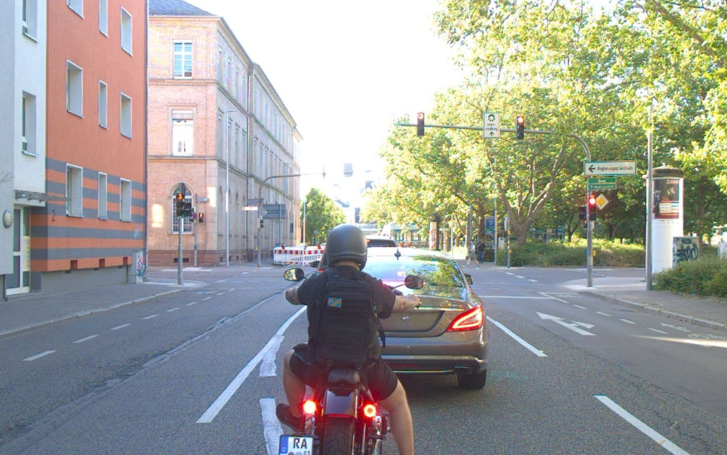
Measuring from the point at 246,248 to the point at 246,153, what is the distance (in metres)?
6.42

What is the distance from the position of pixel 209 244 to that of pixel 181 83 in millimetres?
8950

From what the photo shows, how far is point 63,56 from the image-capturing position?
75.9 feet

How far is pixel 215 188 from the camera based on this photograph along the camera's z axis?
1906 inches

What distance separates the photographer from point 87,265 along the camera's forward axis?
25014 mm

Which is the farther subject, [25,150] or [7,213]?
[25,150]

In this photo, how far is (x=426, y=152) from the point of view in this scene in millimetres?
71101

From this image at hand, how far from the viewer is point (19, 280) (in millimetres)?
21465

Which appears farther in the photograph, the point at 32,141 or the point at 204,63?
the point at 204,63

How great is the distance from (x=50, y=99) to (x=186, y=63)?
33.8 meters

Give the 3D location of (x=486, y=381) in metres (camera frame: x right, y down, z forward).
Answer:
(1.27, 1.52, 8.63)

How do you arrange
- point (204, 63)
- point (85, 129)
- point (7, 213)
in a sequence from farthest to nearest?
point (204, 63)
point (85, 129)
point (7, 213)

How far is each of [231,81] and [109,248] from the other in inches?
1124

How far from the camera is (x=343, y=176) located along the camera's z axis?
51.9 meters

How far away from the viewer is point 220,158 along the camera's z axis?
167ft

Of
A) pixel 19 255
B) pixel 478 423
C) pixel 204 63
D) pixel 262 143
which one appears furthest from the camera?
pixel 262 143

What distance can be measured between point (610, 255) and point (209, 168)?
24.8 meters

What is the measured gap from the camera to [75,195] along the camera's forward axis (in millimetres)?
24713

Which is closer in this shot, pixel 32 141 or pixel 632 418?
pixel 632 418

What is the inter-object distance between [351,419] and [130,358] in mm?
8062

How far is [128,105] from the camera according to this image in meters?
29.8

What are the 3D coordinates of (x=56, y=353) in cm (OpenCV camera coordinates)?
(-438, 171, 1211)

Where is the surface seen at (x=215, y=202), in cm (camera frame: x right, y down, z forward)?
(-848, -136, 4839)
